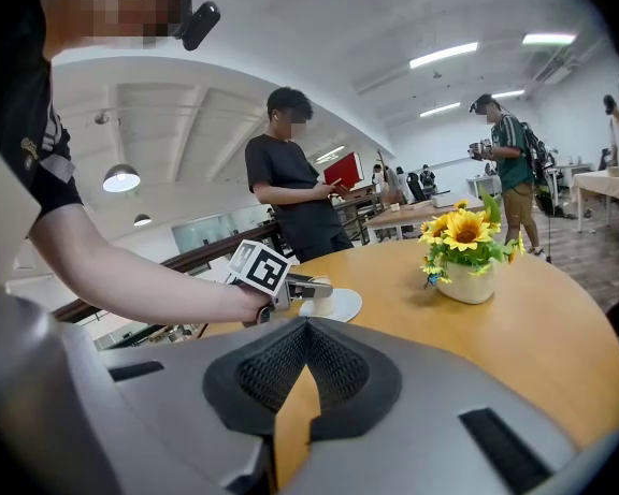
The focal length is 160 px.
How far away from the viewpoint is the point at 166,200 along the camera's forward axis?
4.38 metres

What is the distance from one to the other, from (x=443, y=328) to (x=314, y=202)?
2.640ft

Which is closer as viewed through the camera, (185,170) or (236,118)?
(236,118)

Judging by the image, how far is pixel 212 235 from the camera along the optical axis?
579.3 cm

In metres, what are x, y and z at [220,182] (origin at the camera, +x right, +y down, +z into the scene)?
(-3.600, -2.634, 5.819)

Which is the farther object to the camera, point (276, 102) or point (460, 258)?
point (276, 102)

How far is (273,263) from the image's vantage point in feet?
0.83

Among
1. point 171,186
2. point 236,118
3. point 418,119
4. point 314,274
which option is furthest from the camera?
point 171,186

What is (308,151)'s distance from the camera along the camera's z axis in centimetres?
538.8

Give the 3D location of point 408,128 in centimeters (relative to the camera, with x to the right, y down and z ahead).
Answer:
(321.6, -383.6, 399.8)

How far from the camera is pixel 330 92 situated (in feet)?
5.67

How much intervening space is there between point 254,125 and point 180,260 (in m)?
3.93

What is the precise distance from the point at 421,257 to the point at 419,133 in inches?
231.02

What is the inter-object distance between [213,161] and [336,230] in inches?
214.22

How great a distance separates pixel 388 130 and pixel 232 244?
6.19 metres

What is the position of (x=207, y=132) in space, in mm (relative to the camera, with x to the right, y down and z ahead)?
(-2434, -2720, 2986)

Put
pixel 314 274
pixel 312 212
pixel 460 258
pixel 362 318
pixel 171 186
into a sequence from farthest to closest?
pixel 171 186, pixel 312 212, pixel 314 274, pixel 362 318, pixel 460 258

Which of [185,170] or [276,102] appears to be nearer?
[276,102]

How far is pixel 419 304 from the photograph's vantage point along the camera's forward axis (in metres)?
0.29

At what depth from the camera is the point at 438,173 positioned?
13.140 feet

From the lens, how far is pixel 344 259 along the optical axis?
691mm

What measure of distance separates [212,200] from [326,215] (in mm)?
6284

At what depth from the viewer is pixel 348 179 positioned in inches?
34.55
